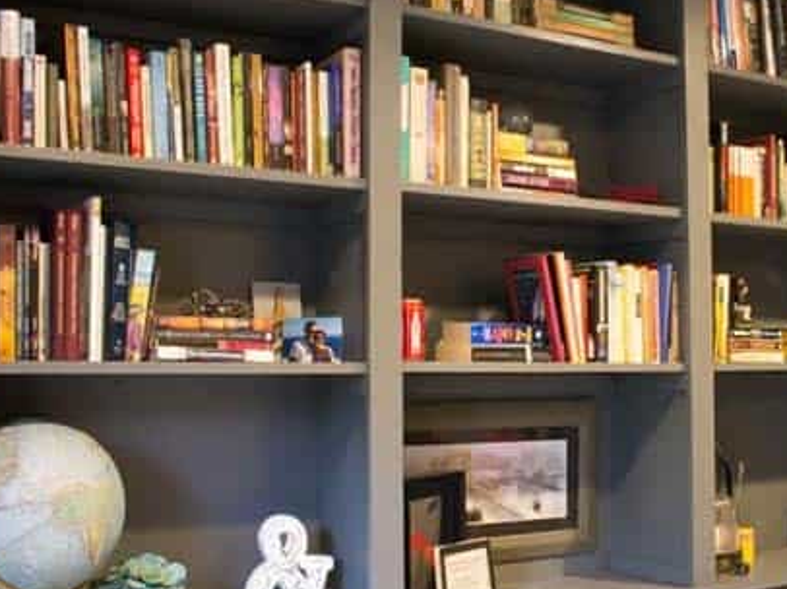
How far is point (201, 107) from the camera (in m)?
2.234
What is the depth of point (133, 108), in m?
2.174
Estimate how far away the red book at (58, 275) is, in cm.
208.8
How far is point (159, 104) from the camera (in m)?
2.199
